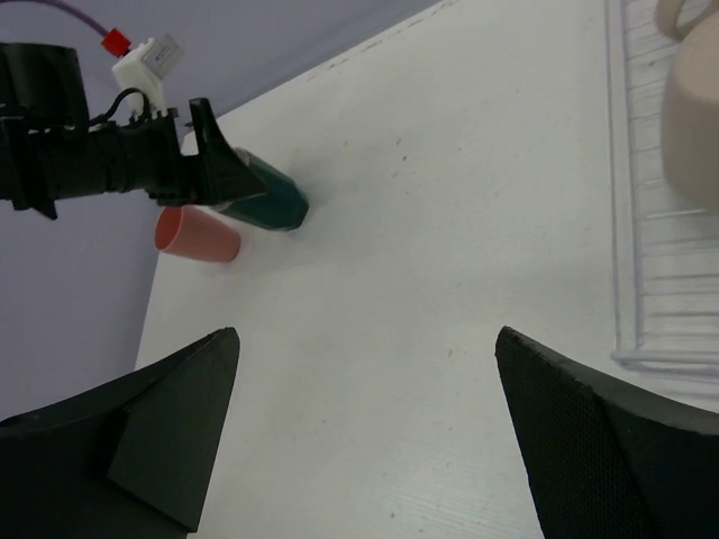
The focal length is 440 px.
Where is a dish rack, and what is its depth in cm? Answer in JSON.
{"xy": [665, 236], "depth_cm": 32.7}
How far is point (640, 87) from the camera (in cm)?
36.4
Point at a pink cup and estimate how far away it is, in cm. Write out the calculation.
Pixel: (188, 233)
Opposite edges: (156, 224), (239, 244)
Size in the image = sqrt((239 - 156)**2 + (244 - 224)**2) = 85 px
Actual size ~ 12.0 cm
Depth = focal length * actual size / size in the image = 440 * 12.0 / 85 = 62.1 cm
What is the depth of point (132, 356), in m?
0.837
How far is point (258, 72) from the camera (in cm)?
76.2
